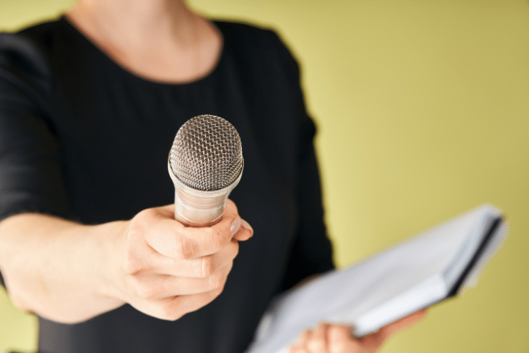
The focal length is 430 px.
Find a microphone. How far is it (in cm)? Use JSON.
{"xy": [204, 169], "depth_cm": 29.2}
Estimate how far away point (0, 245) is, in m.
0.390
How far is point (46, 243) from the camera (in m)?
0.378
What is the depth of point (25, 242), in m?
0.383
